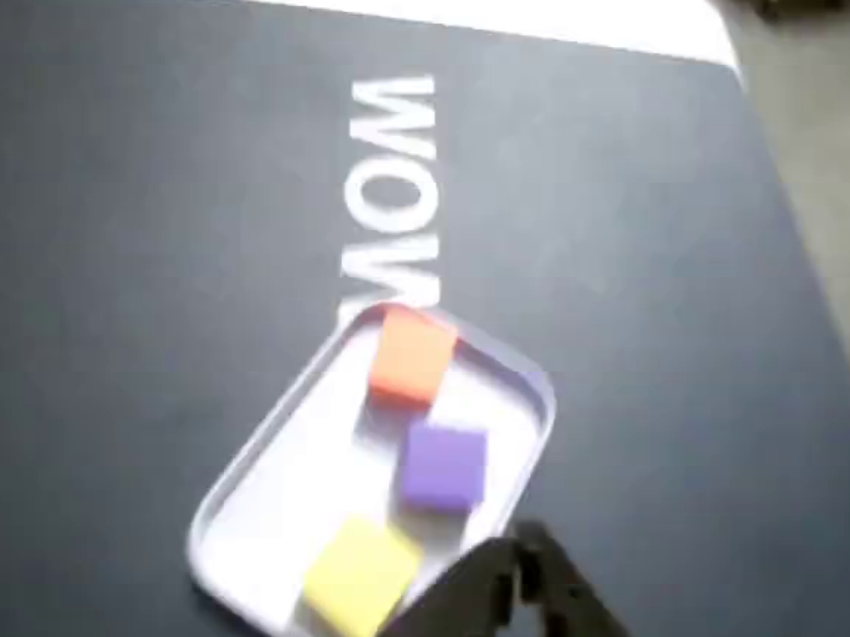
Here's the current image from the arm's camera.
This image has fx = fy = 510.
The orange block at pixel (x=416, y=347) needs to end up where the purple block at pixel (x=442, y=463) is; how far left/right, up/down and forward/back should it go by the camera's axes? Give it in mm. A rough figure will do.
9 to the right / 34 down / 13 back
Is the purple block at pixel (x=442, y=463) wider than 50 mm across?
no
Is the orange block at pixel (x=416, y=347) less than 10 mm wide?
no
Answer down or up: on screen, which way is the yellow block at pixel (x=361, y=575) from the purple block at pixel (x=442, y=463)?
down
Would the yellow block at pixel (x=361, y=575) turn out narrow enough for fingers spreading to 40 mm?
yes
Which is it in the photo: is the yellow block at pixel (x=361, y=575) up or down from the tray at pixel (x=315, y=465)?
down
